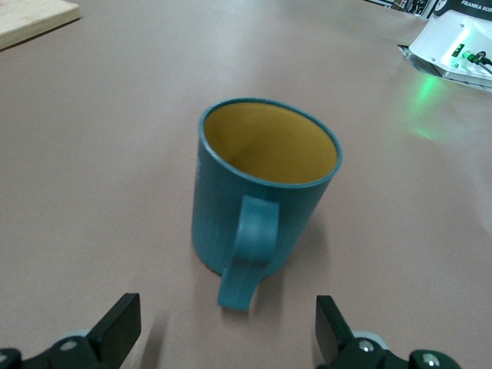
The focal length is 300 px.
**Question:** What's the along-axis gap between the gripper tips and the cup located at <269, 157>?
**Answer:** 0.058 m

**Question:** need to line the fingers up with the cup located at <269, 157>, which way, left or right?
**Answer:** Right

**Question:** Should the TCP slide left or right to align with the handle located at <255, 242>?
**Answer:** Right

